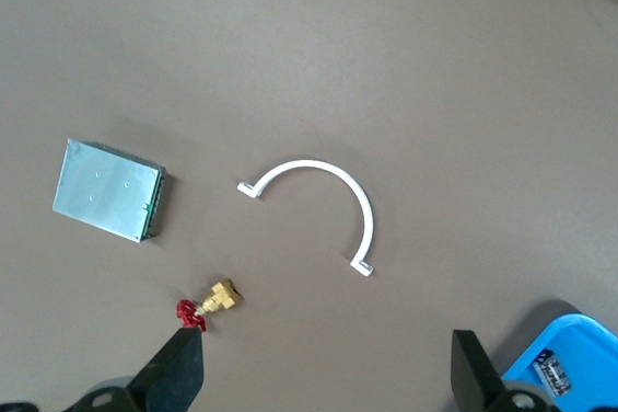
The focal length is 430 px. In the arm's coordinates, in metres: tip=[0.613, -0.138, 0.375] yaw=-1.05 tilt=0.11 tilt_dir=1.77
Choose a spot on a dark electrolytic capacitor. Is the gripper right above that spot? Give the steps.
Dark electrolytic capacitor: at (548, 367)
Where the gripper would land: (376, 224)
Error right in the picture ≈ 0.205 m
Error up in the picture ≈ -0.168 m
Picture right, in the arm's axes = (cos(yaw), sin(yaw)) = (cos(-1.05), sin(-1.05)) = (0.498, -0.867)
Picture up, in the arm's axes = (-sin(yaw), cos(yaw)) = (0.867, 0.498)
Move = error right × picture right + error up × picture up = 0.205 × (0.498, -0.867) + (-0.168) × (0.867, 0.498) = (-0.044, -0.261) m
Goal = tip + move = (0.613, -0.138) + (-0.044, -0.261) = (0.569, -0.399) m
Length of the move = √((-0.044)² + (-0.261)²) = 0.265 m
Lined up (within 0.02 m)? 0.265 ≥ 0.02, so no
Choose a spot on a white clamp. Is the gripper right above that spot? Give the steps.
White clamp: at (254, 192)
Where the gripper would land: (376, 224)
Error right in the picture ≈ -0.152 m
Error up in the picture ≈ 0.044 m
Picture right, in the arm's axes = (cos(yaw), sin(yaw)) = (cos(-1.05), sin(-1.05)) = (0.498, -0.867)
Picture up, in the arm's axes = (-sin(yaw), cos(yaw)) = (0.867, 0.498)
Move = error right × picture right + error up × picture up = -0.152 × (0.498, -0.867) + 0.044 × (0.867, 0.498) = (-0.038, 0.154) m
Goal = tip + move = (0.613, -0.138) + (-0.038, 0.154) = (0.575, 0.016) m
Length of the move = √((-0.038)² + 0.154²) = 0.159 m
Lined up (within 0.02 m)? 0.159 ≥ 0.02, so no
